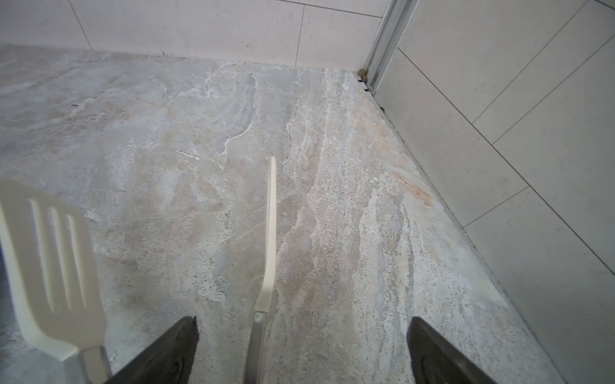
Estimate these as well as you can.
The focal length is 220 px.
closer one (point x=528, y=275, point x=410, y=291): point x=410, y=291
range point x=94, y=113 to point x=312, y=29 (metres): 0.33
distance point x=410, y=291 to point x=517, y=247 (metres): 0.17
